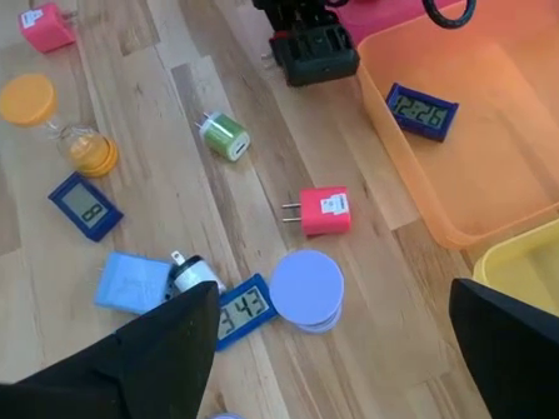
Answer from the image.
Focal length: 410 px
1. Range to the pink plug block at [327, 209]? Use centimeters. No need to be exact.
about 32cm
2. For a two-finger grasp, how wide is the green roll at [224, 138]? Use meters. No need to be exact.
about 0.03m
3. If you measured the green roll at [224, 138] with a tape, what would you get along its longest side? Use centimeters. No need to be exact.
about 4cm
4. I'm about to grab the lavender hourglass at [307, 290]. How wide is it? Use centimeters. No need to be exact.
about 4cm
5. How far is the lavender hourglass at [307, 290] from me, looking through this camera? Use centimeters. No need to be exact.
about 24cm
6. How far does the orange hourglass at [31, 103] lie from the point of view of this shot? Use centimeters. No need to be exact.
about 30cm
